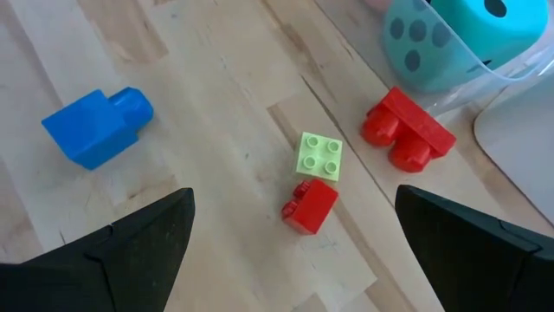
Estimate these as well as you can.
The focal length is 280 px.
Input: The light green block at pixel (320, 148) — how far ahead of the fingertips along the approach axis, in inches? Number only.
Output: 3.9
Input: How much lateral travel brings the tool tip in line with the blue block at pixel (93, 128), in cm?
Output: left 12.4
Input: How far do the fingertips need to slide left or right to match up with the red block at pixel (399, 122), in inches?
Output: right 3.3
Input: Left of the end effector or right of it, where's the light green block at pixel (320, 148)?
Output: right
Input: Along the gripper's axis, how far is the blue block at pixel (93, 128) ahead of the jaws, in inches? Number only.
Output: 2.8
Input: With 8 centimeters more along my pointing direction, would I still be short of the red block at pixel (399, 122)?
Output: yes
